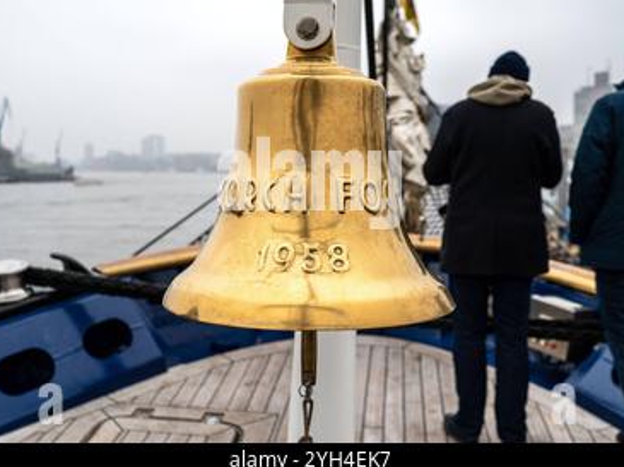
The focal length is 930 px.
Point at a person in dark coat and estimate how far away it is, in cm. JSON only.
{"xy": [496, 235], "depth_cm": 415.5}
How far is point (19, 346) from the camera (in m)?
5.359
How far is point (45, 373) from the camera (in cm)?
542.9
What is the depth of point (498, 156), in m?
4.165
